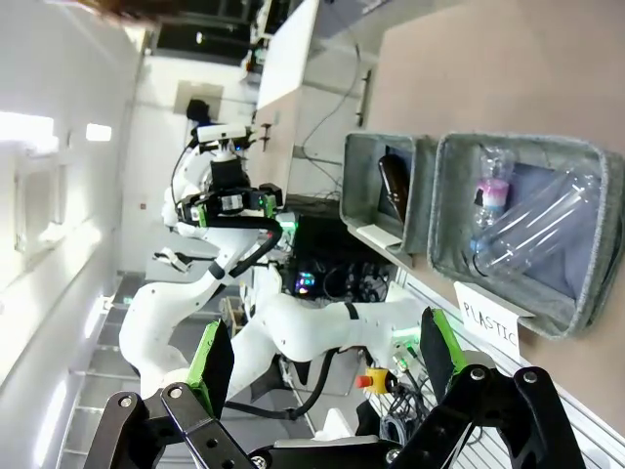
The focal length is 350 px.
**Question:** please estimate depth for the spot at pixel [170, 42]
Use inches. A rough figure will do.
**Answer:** Roughly 178 in.

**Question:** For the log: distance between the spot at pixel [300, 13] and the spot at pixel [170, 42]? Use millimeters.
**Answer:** Roughly 3833 mm.

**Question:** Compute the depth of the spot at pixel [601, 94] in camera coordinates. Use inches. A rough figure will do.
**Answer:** Roughly 13 in.

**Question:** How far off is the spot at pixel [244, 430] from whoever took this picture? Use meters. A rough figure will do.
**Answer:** Roughly 3.35 m.

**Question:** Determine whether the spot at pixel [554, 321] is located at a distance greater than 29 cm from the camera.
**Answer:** Yep.

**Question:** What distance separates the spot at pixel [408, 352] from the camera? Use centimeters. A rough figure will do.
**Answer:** Roughly 87 cm.

